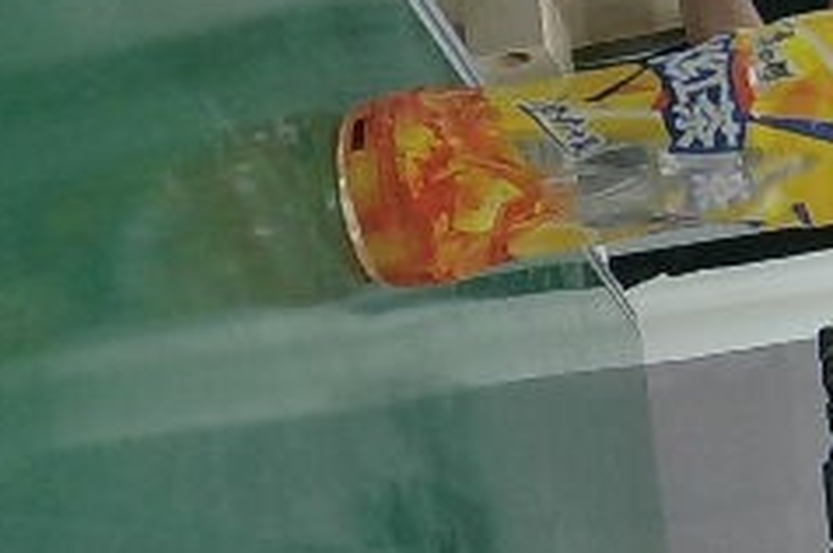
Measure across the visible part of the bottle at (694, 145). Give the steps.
True size ≈ 5.9 cm
Edges: (678, 51), (709, 223)
Size in the image = sqrt((709 - 678)^2 + (223 - 51)^2) = 175 px
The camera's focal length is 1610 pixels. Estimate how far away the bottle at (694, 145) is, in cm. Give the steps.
Depth = focal length * true size / size in the image = 1610 * 5.9 / 175 = 54.3 cm
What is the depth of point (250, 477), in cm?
40.2
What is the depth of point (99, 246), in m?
0.32
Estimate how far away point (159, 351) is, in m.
0.35
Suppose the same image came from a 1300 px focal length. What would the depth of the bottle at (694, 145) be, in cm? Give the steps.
Depth = focal length * true size / size in the image = 1300 * 5.9 / 175 = 43.8 cm
